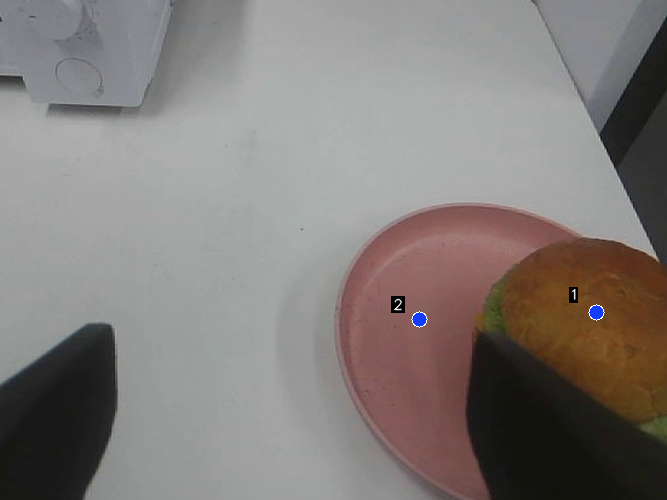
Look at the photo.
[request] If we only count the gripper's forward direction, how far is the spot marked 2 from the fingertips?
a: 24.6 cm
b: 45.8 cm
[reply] a
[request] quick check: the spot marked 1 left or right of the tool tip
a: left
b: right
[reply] b
